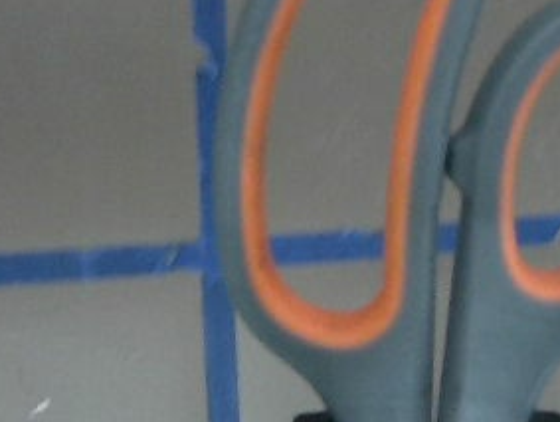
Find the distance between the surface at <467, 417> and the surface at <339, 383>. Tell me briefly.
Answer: Best guess: 21 millimetres.
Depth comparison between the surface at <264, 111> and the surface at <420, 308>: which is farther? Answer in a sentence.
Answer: That's the surface at <264, 111>.
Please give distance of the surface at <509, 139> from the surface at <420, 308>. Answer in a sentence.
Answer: That's roughly 29 millimetres.
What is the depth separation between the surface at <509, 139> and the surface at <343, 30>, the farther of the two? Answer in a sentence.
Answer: I'd say 140 millimetres.
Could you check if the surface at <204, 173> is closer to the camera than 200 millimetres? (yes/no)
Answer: no
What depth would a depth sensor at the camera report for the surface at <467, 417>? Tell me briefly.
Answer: Around 146 millimetres.
